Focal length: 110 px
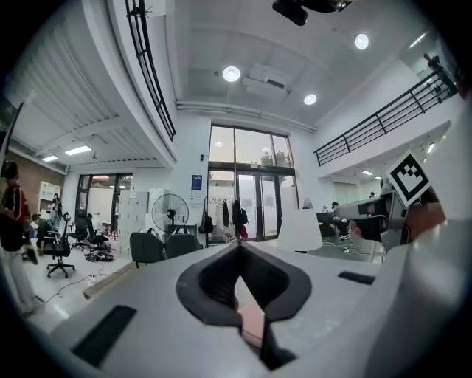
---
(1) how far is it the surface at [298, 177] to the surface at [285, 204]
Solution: 1.28 metres
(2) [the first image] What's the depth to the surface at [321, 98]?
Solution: 3.26 metres
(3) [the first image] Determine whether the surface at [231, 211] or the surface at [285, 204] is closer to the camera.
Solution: the surface at [231, 211]
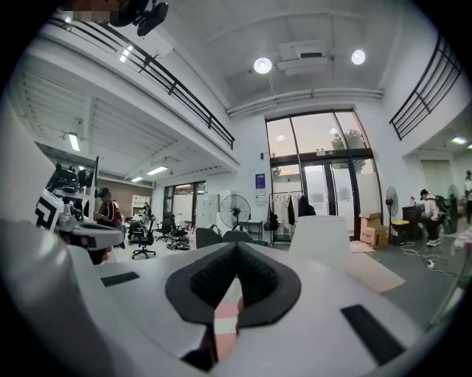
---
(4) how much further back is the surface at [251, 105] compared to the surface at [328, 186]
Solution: 0.79 metres
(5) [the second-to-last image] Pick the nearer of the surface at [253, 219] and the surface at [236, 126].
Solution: the surface at [253, 219]
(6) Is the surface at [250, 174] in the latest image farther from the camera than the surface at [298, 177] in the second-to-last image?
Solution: no
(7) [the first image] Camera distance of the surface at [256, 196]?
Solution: 3.85 metres
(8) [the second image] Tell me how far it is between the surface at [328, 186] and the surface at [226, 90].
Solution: 4.95 metres
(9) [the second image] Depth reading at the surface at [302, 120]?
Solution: 3.36 metres
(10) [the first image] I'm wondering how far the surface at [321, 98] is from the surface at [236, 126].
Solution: 3.93 metres
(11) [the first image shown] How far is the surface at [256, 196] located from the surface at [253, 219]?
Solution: 0.80 metres
